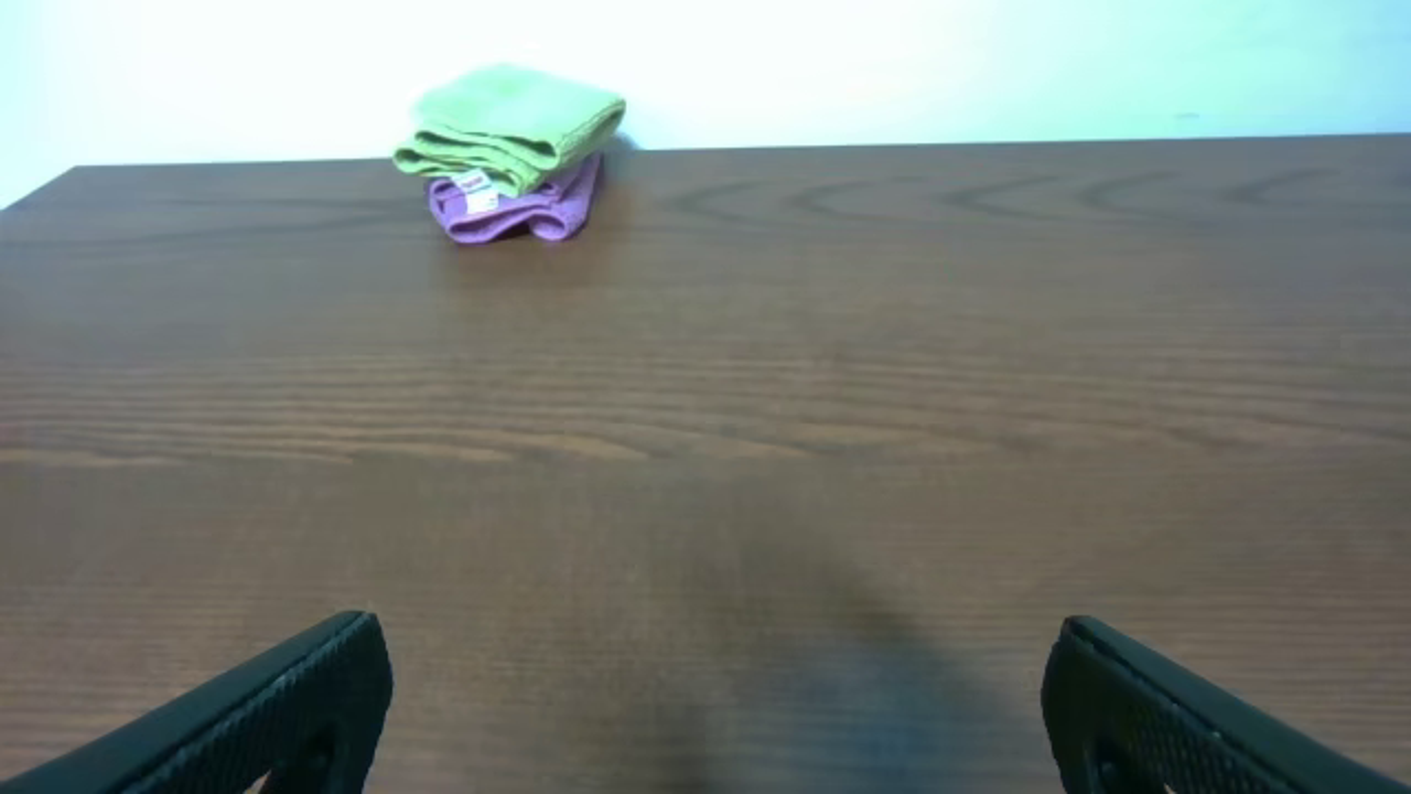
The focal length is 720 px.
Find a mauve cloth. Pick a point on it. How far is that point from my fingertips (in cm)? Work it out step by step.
Where the fingertips would meet: pixel (705, 651), depth ≈ 9.5 cm
Mauve cloth: pixel (552, 210), depth ≈ 46.3 cm
Forward = object depth - fingertip depth = 46.3 - 9.5 = 36.8 cm
Right of the fingertips ≈ -10.3 cm
Down from the fingertips ≈ -15.5 cm
Total distance = √(forward² + right² + down²) = √(36.8² + (-10.3)² + (-15.5)²) = 41.2 cm
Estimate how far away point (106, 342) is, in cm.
40.6
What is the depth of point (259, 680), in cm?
7.1
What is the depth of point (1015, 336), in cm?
38.6
